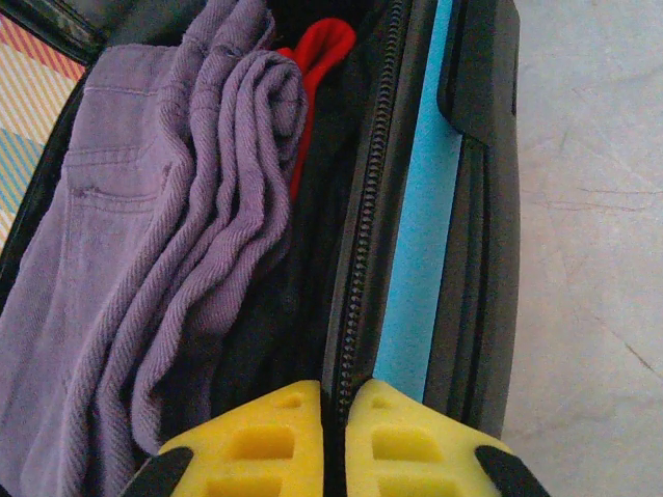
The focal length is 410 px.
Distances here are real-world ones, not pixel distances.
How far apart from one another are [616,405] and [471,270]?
77mm

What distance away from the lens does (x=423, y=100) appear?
9.3cm

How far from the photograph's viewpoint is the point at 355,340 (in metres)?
0.08

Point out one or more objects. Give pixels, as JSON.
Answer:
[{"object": "red cloth", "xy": [316, 47]}]

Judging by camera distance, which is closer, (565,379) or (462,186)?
(462,186)

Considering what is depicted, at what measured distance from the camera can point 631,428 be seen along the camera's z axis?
128mm

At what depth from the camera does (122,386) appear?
0.11m

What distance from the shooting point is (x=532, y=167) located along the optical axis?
17.1 cm

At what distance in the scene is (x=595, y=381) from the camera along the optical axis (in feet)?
0.45

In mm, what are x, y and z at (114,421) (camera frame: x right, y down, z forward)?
(-57, 46, 106)

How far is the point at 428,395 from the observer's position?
3.84 inches

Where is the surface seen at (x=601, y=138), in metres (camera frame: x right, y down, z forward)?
(0.104, -0.042, 0.157)

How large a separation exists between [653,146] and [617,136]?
0.01 metres

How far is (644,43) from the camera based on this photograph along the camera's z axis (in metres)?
0.16

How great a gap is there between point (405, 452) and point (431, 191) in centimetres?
5.6

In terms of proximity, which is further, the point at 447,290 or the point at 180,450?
the point at 447,290

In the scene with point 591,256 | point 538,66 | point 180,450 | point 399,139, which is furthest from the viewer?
point 538,66

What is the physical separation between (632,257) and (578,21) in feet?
0.35
